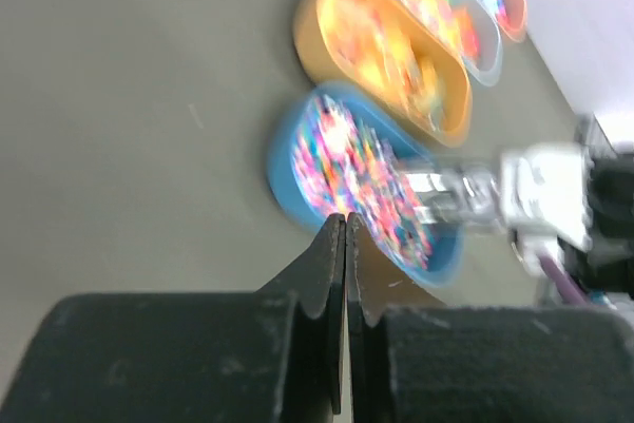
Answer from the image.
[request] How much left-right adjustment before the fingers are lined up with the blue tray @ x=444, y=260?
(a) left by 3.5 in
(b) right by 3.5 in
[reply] (b) right by 3.5 in
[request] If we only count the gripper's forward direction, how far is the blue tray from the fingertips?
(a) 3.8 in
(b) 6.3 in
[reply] (a) 3.8 in
